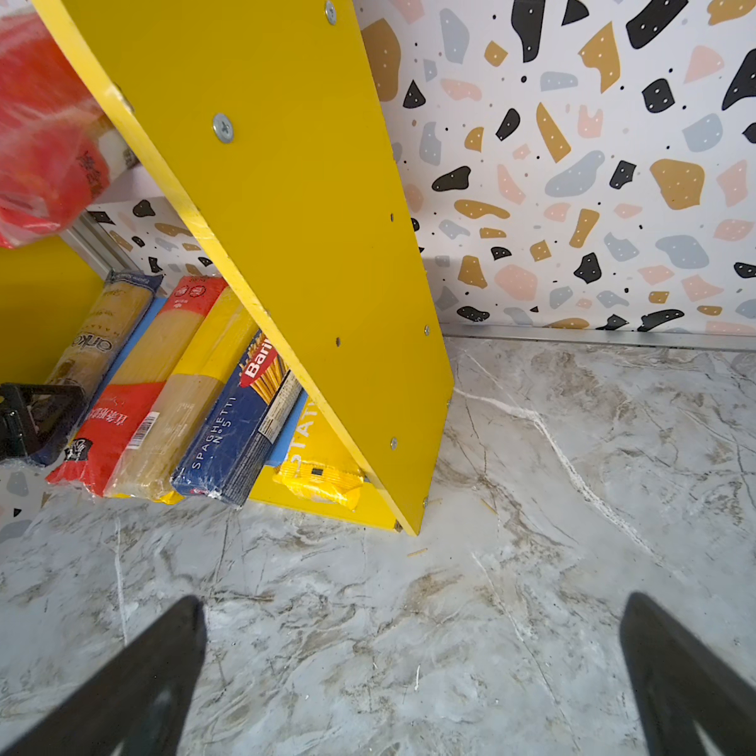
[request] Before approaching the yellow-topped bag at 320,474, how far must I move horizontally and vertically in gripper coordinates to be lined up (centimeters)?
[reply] The alignment correction needed for the yellow-topped bag at 320,474 in the gripper frame is 7.3 cm to the left and 13.6 cm down.
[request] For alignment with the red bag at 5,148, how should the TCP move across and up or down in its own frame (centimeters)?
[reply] The in-plane displacement from the gripper axis to the red bag at 5,148 amounts to 11.9 cm to the left and 8.7 cm up.
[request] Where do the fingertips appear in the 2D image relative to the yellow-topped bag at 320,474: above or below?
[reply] The fingertips appear below the yellow-topped bag at 320,474 in the 2D image.
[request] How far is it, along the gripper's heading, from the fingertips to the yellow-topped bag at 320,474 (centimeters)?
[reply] Approx. 21.2 cm.
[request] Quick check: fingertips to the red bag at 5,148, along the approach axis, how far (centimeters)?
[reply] About 7.9 cm.
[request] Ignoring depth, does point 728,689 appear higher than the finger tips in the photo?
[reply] No.
